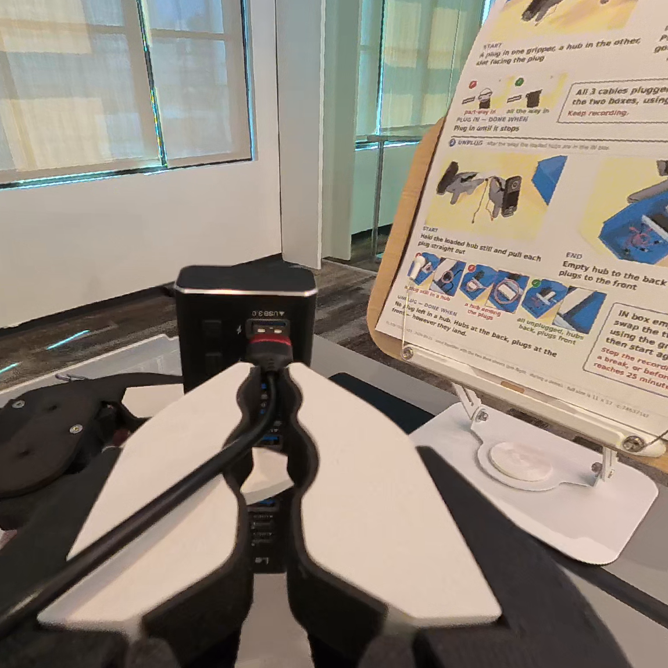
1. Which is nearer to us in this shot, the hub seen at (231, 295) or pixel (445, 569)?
Closer: pixel (445, 569)
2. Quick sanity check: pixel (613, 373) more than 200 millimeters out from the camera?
yes
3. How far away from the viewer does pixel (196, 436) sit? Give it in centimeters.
Roughly 9.4 centimeters from the viewpoint.
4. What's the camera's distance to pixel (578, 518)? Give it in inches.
About 18.1 inches.
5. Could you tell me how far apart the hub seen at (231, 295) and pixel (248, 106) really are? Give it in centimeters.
They're about 358.1 centimeters apart.
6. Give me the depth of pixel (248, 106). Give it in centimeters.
That's 336.5 centimeters.
